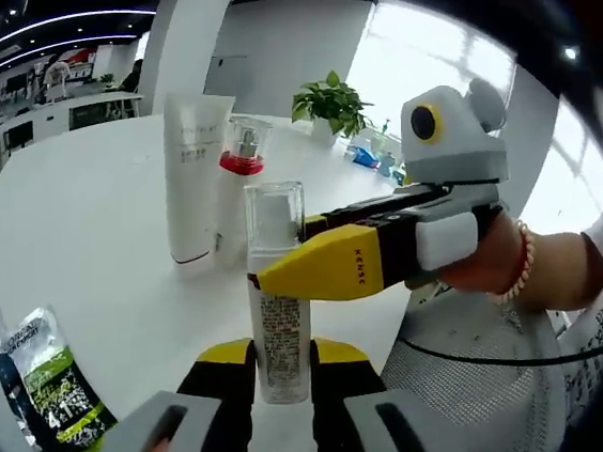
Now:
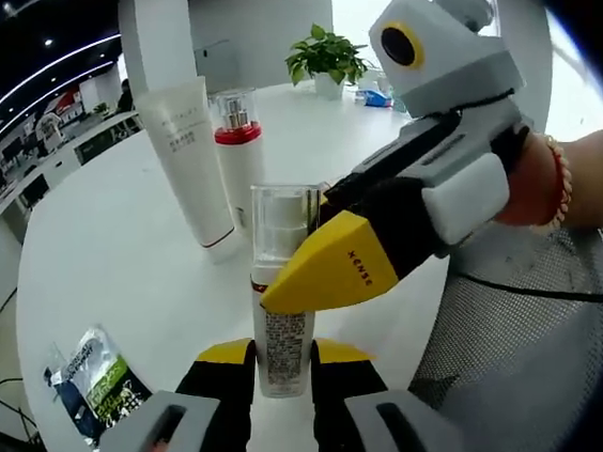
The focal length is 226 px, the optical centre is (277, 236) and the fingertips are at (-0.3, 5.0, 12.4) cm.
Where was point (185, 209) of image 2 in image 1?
[171, 220]
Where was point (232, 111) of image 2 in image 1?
[245, 140]
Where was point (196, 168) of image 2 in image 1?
[196, 185]
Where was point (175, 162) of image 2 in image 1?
[180, 173]
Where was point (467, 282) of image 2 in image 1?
[408, 348]
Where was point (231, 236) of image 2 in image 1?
[204, 259]
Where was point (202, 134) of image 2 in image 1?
[213, 153]
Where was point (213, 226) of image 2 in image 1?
[191, 244]
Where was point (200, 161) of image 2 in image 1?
[202, 180]
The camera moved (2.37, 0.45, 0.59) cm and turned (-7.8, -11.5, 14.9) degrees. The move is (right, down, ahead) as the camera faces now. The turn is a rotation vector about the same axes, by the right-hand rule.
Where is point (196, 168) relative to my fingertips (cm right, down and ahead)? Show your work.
Match in image 1: (196, 185)
Lens distortion: small
With the camera's turn undone = (196, 185) rotated by (7.8, 11.5, -14.9) degrees = (228, 172)
Disparity in x = 228 − 196 = 32 px
Pixels from centre = 228 − 277 = -49 px
Depth = (focal length × move right − pixels from centre × move ahead) / disparity = (226 × 2.37 − (-49) × 0.59) / 32 = (535.62 − (-28.91)) / 32 = 564.53 / 32 = 17.6 cm
Right of the camera ≈ -6.9 cm
Down from the camera ≈ -5.8 cm
Offset = (right, down, depth) − fingertips = (-6.9, -5.8, 17.6) − (-0.3, 5.0, 12.4) = (-6.6, -10.8, 5.2) cm
Is that point where the fingertips would close? no
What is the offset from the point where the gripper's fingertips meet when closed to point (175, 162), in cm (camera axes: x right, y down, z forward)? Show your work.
Match in image 1: (180, 173)
Lens distortion: large, but it mostly cancels out here
With the camera's turn undone = (180, 173) rotated by (7.8, 11.5, -14.9) degrees = (211, 165)
Disparity in x = 211 − 175 = 36 px
Pixels from centre = 211 − 277 = -66 px
Depth = (focal length × move right − pixels from centre × move ahead) / disparity = (226 × 2.37 − (-66) × 0.59) / 36 = (535.62 − (-38.94)) / 36 = 574.56 / 36 = 16.0 cm
Right of the camera ≈ -8.1 cm
Down from the camera ≈ -5.8 cm
Offset = (right, down, depth) − fingertips = (-8.1, -5.8, 16.0) − (-0.3, 5.0, 12.4) = (-7.8, -10.8, 3.6) cm
Is that point where the fingertips would close? no
